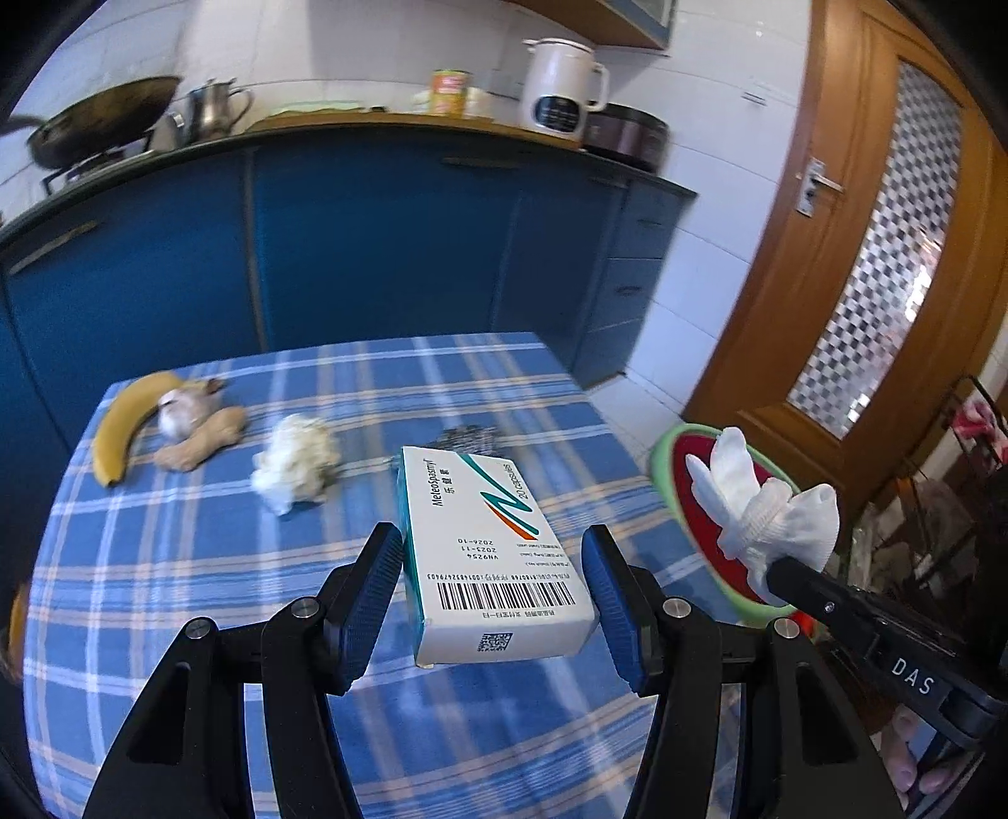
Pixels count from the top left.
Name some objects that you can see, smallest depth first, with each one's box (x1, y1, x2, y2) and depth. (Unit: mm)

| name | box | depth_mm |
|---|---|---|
| white crumpled tissue | [686, 427, 840, 607] | 137 |
| white crumpled tissue | [251, 414, 340, 515] | 228 |
| garlic bulb | [158, 379, 222, 442] | 250 |
| ginger root | [154, 406, 246, 472] | 261 |
| dark rice cooker | [583, 103, 670, 173] | 877 |

